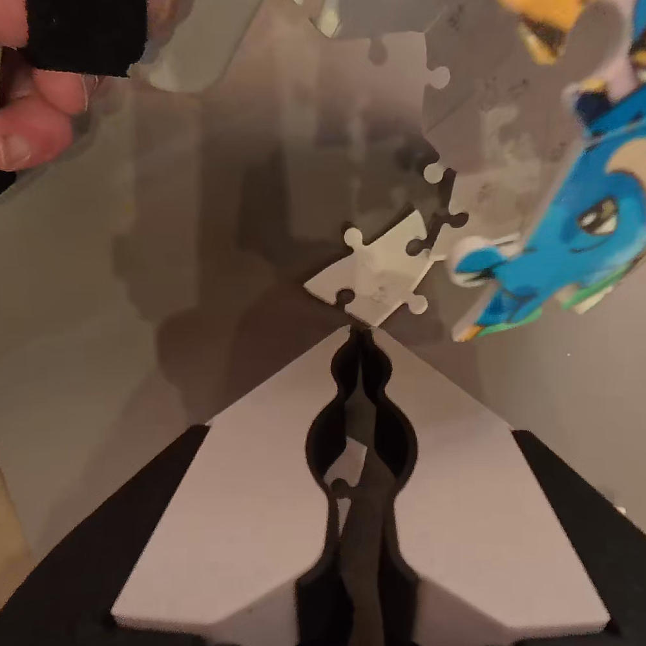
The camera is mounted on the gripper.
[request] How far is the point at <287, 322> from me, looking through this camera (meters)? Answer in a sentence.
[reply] Seen from the camera, the point at <287, 322> lies at a depth of 0.163 m.
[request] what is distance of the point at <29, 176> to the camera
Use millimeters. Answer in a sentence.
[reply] From the viewpoint of this photo, the point at <29, 176> is 205 mm away.
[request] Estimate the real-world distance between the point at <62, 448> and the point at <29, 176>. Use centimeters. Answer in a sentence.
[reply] The point at <62, 448> and the point at <29, 176> sit about 10.2 cm from each other.
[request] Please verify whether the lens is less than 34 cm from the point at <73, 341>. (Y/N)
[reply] Y.
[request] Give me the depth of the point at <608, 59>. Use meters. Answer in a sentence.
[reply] The depth of the point at <608, 59> is 0.042 m.
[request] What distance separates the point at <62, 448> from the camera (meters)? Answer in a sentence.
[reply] The range from the camera to the point at <62, 448> is 0.169 m.
